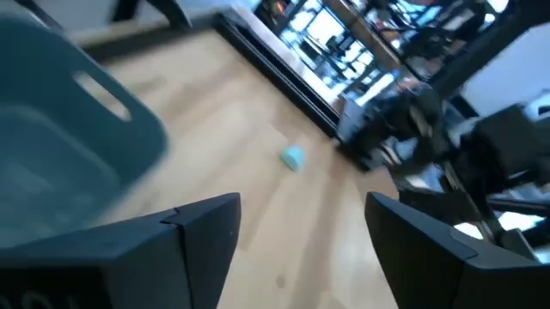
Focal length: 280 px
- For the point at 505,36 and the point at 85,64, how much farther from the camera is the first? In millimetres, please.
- 205 mm
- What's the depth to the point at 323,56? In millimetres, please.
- 2714 mm
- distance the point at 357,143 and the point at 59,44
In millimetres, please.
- 477 mm
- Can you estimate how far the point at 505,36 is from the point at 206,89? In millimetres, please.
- 452 mm
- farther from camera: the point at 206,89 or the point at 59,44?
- the point at 206,89
